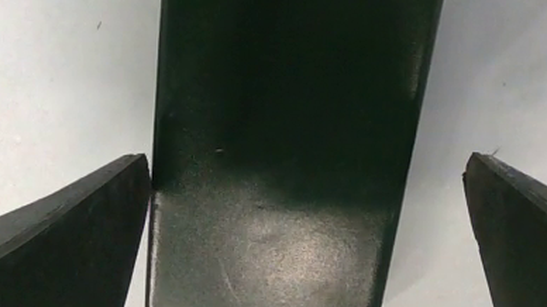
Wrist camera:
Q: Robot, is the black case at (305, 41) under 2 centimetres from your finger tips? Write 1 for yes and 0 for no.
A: 0
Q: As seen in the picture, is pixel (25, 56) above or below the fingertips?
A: above
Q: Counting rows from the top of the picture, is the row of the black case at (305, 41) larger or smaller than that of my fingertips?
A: smaller
